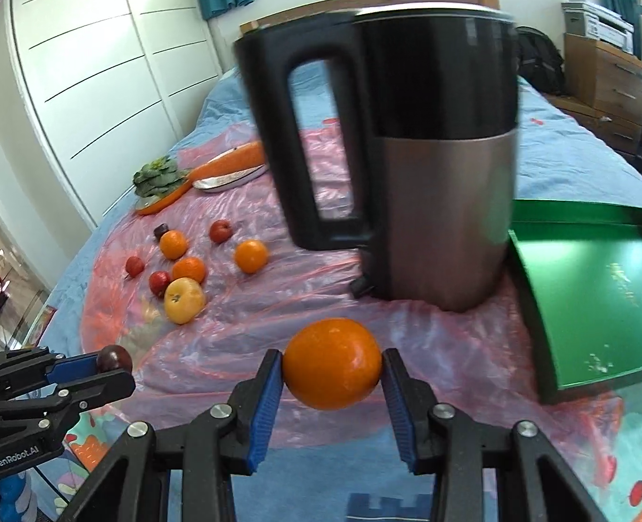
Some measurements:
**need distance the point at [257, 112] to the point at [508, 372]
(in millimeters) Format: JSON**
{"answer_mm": 232}

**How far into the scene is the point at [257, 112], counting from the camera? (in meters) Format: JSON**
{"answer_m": 0.135}

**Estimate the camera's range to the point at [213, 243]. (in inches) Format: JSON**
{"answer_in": 15.3}

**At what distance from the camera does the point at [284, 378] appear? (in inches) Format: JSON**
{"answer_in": 4.5}

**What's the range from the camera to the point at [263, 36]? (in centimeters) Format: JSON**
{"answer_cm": 10.5}

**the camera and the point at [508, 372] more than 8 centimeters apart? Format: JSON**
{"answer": true}

